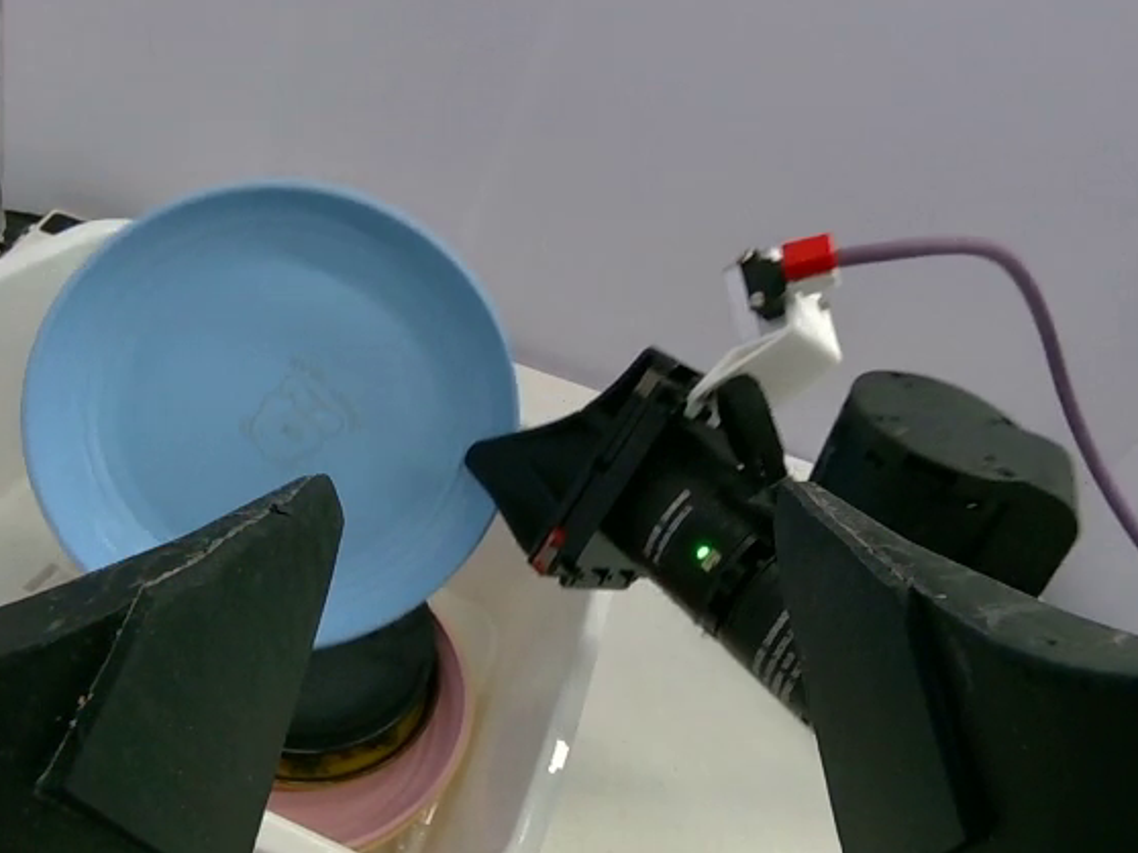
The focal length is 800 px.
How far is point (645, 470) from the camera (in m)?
0.302
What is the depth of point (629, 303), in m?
0.785
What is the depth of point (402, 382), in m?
0.377
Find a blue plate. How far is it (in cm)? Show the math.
Location: (268, 333)
Opposite edges: (43, 323), (462, 461)
Size in pixels = √((462 - 43)² + (461 - 323)²) = 441 px
Physical size ≈ 18.0 cm
Depth = focal length × physical size / size in pixels = 800 × 18.0 / 441 = 32.7 cm
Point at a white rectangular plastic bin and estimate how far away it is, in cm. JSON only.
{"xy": [527, 735], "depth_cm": 36.9}
